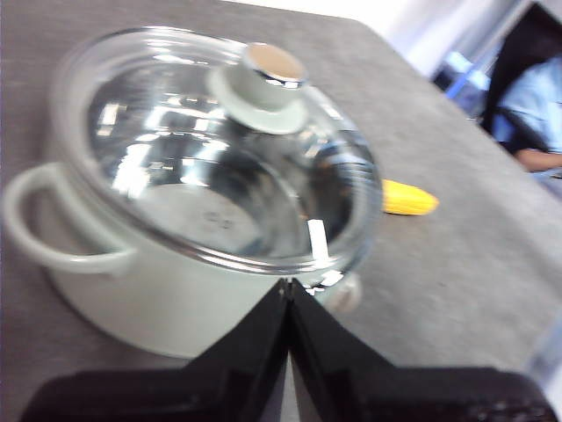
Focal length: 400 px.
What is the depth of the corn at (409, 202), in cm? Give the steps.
True size ≈ 4.0 cm
Edge pixels: (408, 214), (411, 186)
Size in the image = √((411 − 408)² + (214 − 186)²) = 28 px
Distance = focal length × true size / size in the image = 400 × 4.0 / 28 = 57.1 cm
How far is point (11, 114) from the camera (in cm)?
39.0
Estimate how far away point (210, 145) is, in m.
0.379
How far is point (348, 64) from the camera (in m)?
0.840
